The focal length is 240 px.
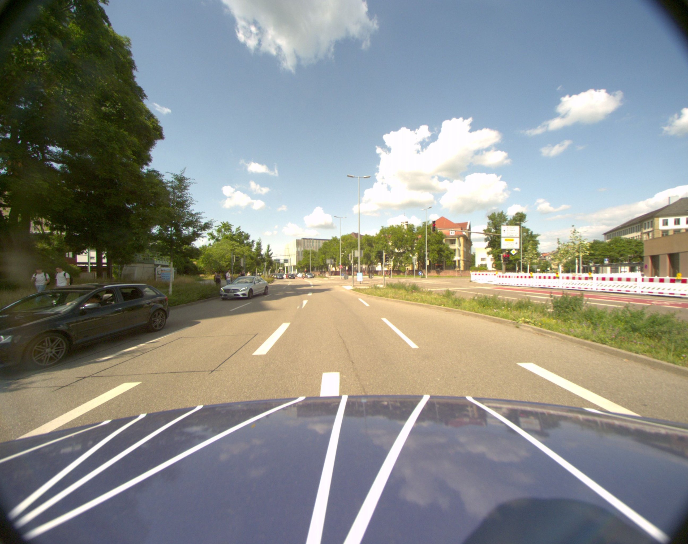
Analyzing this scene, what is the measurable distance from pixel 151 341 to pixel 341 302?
327 inches

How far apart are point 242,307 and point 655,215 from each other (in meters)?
125

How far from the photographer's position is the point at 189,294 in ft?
44.8

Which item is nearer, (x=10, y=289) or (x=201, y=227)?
(x=201, y=227)

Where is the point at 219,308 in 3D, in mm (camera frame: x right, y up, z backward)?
(-6388, -1698, -12231)

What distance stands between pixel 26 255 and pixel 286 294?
16.9 metres

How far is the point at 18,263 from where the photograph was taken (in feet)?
51.2

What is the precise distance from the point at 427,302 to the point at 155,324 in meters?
10.6

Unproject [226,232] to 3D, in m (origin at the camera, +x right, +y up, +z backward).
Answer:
(-32.05, 11.47, -65.14)

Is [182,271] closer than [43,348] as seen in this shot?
No

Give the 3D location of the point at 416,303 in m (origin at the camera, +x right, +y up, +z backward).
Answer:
(3.22, -1.32, -11.02)

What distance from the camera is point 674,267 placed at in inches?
873

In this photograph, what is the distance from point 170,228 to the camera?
12092 millimetres

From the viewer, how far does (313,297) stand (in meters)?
15.9

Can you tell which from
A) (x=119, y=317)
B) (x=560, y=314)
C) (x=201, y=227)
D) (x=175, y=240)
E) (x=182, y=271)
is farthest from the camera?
(x=182, y=271)

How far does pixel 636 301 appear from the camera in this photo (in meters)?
11.3

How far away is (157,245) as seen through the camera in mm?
12022

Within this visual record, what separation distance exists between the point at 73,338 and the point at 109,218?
48.7 ft

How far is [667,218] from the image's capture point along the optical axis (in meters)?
76.5

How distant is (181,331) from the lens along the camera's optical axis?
290 inches

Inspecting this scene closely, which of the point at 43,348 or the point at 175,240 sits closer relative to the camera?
the point at 43,348

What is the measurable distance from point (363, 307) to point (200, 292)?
976cm

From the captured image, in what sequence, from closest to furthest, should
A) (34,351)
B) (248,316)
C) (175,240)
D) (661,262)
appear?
1. (34,351)
2. (248,316)
3. (175,240)
4. (661,262)
